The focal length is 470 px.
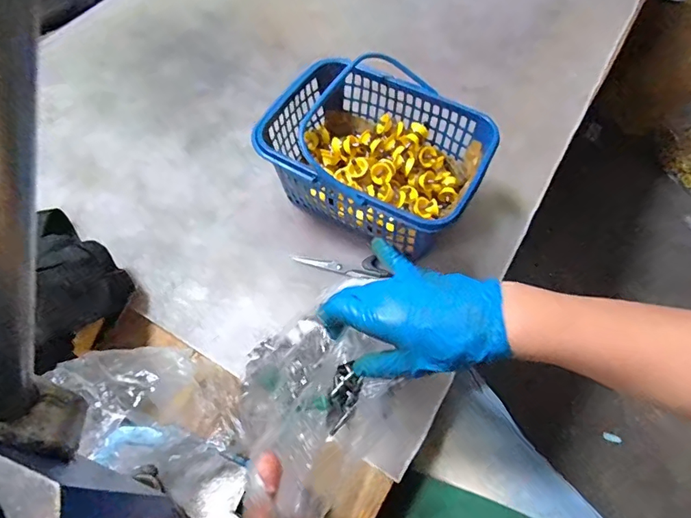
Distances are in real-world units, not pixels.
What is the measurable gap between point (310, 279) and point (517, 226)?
0.266 meters

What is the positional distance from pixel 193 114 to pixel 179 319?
0.312m

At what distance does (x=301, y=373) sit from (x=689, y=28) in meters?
1.319

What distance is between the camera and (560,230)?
130.8cm

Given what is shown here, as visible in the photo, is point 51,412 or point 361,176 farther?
point 361,176

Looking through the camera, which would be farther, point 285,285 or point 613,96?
point 613,96

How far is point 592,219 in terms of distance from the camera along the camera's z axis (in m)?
1.324

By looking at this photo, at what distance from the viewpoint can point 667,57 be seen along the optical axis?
3.882 ft

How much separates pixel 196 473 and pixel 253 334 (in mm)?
146

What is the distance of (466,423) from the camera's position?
1.674ft

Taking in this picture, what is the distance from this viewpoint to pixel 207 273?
541mm

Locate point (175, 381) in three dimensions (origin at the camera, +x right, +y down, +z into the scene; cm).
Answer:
(-15.0, 10.8, 41.7)

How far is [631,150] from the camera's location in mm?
1345

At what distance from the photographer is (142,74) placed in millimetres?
699

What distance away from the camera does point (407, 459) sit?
457mm

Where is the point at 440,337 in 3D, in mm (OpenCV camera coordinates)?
(66, 54, 322)

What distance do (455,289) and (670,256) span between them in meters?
1.230

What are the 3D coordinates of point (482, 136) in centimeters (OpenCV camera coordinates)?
(15.5, -13.9, 52.4)

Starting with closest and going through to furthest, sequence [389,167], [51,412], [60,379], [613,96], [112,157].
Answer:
1. [51,412]
2. [60,379]
3. [389,167]
4. [112,157]
5. [613,96]

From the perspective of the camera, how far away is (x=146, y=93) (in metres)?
0.679

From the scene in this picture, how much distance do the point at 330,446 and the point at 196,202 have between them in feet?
1.081

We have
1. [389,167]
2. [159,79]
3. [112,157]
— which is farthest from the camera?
[159,79]

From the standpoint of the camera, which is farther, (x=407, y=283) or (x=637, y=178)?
(x=637, y=178)
